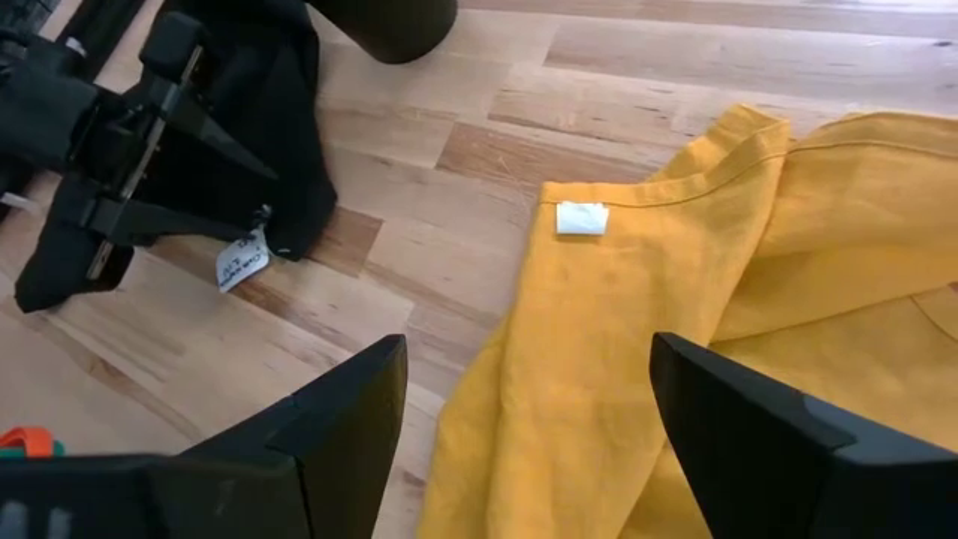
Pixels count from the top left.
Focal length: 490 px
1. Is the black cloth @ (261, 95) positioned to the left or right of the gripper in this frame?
Left.
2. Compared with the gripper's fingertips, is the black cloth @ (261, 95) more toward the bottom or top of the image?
The black cloth @ (261, 95) is nearer the top of the image than the gripper's fingertips.
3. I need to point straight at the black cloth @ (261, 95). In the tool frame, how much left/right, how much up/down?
You'd move 19.8 cm left and 5.1 cm up.
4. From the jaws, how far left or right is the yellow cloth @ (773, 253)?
11.9 cm right or so.
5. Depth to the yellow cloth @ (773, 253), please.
21.9 cm.
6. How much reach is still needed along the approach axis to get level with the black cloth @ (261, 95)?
Around 32.6 cm to go.
